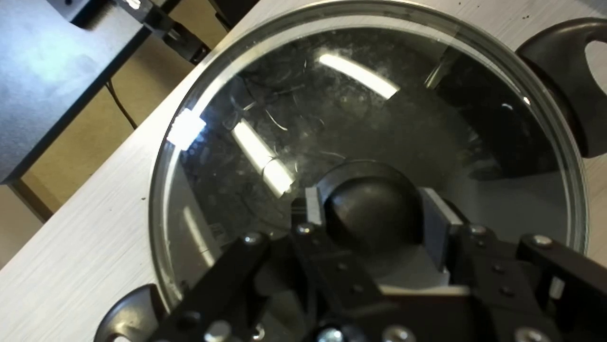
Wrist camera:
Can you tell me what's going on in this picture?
A black robotic gripper is positioned around the dark knob of a clear lid on a pot with black handles, which sits on a light-coloured surface.

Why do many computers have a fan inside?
The fan moves air over the hot parts to keep them from overheating.

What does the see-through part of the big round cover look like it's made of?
Glass

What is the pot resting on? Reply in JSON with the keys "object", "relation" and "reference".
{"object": "pot", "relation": "on", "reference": "light-coloured table surface"}

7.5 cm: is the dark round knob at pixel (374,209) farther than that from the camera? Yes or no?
yes

